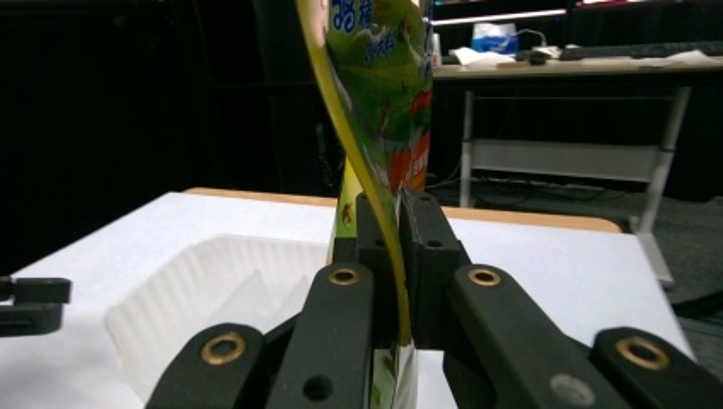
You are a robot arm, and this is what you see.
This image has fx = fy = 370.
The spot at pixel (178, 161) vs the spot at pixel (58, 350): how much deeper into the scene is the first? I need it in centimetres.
114.8
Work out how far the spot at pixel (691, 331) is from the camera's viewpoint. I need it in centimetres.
110.8
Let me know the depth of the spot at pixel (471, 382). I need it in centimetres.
6.8
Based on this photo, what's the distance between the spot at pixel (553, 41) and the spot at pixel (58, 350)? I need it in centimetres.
179.2
